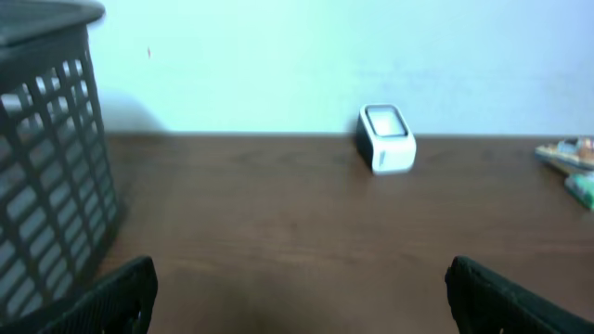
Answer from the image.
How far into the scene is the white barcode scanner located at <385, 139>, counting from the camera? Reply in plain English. 552 mm, roughly.
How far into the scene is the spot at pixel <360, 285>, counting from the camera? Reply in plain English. 383 mm, roughly.
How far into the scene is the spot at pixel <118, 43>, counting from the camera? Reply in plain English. 543 mm, roughly.
